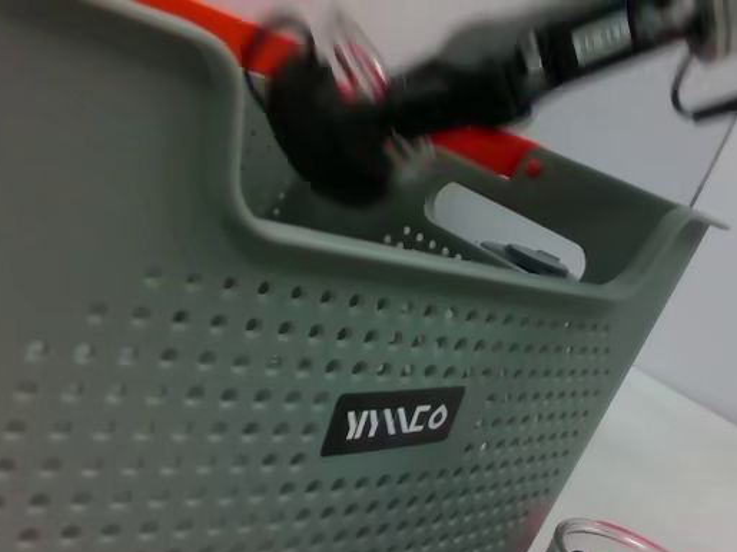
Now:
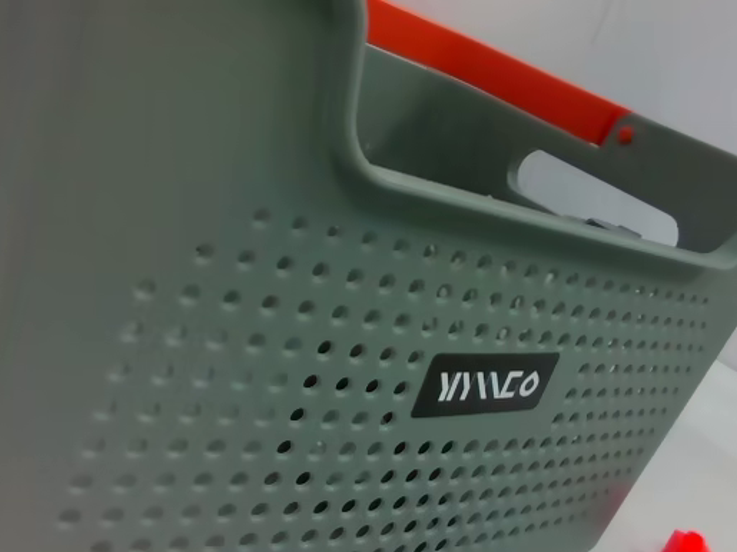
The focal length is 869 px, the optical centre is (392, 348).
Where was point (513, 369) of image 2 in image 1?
[420, 404]
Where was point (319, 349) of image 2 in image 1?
[222, 397]
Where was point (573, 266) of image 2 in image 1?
[471, 303]
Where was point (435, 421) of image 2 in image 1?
[346, 458]
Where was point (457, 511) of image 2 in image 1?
[375, 543]
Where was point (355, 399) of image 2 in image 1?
[262, 443]
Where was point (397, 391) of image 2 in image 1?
[304, 432]
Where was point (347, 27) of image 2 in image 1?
[225, 96]
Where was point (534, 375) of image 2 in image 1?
[442, 408]
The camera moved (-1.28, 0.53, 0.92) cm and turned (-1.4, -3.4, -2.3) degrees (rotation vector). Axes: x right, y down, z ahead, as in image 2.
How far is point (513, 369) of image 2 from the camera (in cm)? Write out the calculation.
In image 1: (420, 404)
Lens distortion: small
With the camera's turn undone = (420, 404) rotated by (1.4, 3.4, 2.3) degrees = (470, 385)
Parallax in x = 470 - 513 = -43 px
Pixels from centre = 470 - 392 = 78 px
Depth = (focal length · move right - pixels from centre · move ahead) / parallax = (869 · (-1.28) - 78 · 0.92) / (-43) = (-1112.32 - 71.76) / (-43) = -1184.08 / (-43) = 27.5 cm
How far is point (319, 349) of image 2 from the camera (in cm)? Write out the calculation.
In image 1: (222, 397)
Lens distortion: small
With the camera's turn undone = (222, 397) rotated by (1.4, 3.4, 2.3) degrees = (274, 370)
Parallax in x = 274 - 319 = -45 px
Pixels from centre = 274 - 392 = -118 px
Depth = (focal length · move right - pixels from centre · move ahead) / parallax = (869 · (-1.28) - (-118) · 0.92) / (-45) = (-1112.32 - (-108.56)) / (-45) = -1003.76 / (-45) = 22.3 cm
